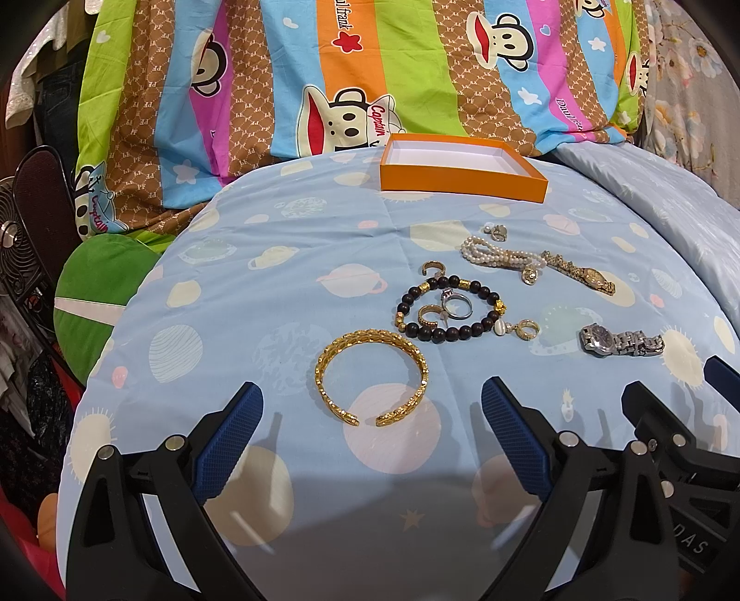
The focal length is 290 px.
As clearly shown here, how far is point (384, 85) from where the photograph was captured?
0.46m

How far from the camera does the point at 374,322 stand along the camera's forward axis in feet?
0.57

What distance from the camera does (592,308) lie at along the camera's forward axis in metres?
0.17

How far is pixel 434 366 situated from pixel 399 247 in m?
0.11

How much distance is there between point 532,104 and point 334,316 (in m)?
0.69

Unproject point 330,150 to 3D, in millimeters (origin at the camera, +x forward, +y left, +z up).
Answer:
(498, 76, 291)

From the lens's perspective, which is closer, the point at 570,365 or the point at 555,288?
the point at 570,365

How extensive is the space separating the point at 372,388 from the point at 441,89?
0.59 metres

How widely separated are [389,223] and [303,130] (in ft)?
1.25

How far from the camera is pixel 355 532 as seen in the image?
0.300ft

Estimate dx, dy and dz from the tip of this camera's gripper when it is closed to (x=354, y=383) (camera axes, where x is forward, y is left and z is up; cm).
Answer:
(1.6, 0.8, -0.9)

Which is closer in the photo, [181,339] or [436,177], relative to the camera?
[181,339]

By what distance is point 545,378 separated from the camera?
0.13 metres

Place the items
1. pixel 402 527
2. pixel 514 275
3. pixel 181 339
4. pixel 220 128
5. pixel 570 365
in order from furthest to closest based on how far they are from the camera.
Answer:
pixel 220 128
pixel 514 275
pixel 181 339
pixel 570 365
pixel 402 527

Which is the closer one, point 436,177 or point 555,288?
point 555,288

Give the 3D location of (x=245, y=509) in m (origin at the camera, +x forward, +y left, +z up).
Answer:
(0.098, 0.059, -0.098)

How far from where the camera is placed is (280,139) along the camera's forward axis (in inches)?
19.30

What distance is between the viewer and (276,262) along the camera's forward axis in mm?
229

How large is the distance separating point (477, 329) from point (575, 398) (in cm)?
7.4

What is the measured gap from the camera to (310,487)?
108mm

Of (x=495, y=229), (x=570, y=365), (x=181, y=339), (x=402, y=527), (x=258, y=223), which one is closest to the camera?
(x=402, y=527)

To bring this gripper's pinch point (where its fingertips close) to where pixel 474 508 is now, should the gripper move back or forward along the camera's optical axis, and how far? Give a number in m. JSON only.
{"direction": "back", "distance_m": 0.037}

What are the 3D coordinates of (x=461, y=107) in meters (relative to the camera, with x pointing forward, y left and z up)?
(0.479, -0.194, 0.406)

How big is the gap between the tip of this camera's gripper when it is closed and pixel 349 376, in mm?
23

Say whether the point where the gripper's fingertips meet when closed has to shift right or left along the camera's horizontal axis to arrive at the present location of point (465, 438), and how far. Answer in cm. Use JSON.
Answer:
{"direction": "right", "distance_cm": 4.6}

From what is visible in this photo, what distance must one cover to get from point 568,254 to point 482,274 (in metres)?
0.10

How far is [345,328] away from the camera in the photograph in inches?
6.83
